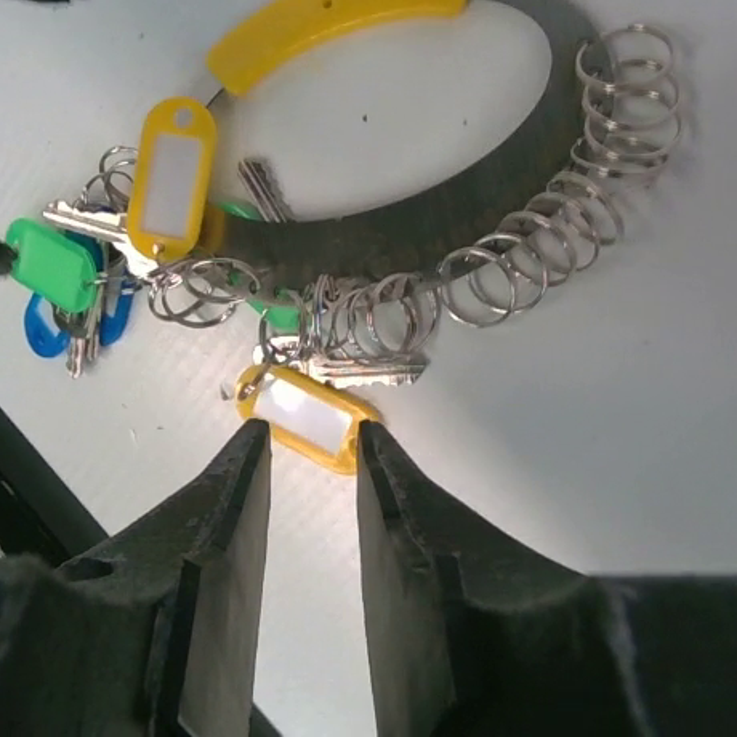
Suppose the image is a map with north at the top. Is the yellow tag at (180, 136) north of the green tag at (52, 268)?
yes

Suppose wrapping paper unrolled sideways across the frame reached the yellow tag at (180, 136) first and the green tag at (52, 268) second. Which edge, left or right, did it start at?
right

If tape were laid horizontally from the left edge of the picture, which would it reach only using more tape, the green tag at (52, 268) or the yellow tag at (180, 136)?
the yellow tag

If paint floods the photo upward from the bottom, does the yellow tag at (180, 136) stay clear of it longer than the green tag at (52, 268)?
yes

